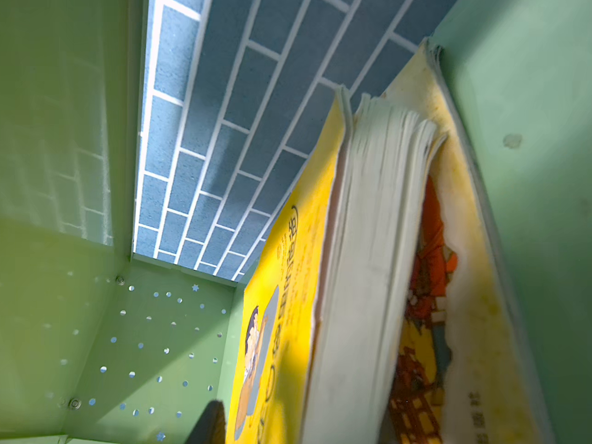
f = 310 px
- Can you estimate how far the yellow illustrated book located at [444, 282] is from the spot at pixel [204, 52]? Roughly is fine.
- about 32 centimeters
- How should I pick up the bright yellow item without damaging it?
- Grip it gently across both covers so that the pages stay together and don't bend or tear.
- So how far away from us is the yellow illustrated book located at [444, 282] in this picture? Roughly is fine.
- about 11 centimeters
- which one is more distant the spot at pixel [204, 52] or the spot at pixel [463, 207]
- the spot at pixel [204, 52]
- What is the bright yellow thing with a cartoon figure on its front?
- It is a paperback book or booklet with a yellow illustrated cover.
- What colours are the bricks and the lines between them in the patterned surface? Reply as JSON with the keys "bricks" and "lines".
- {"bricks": "blue-grey", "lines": "white"}
